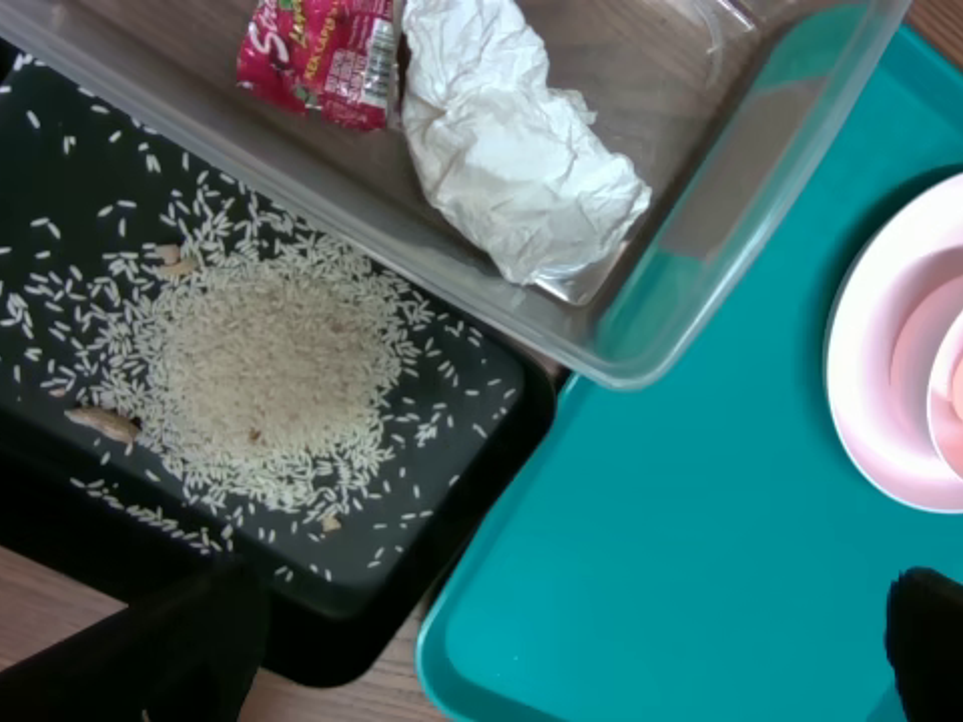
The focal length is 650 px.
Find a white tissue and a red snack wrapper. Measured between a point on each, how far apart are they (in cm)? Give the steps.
White tissue: at (526, 183), depth ≈ 25.5 cm
Red snack wrapper: at (317, 53), depth ≈ 25.7 cm
Gap in the image plane ≈ 9.9 cm
Depth gap = 25.7 - 25.5 = 0.2 cm
Total distance = √(gap in the image plane² + depth gap²) = √(9.9² + 0.2²) = 9.9 cm
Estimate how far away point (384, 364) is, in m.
0.307
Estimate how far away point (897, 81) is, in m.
0.317
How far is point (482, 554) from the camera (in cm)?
33.8
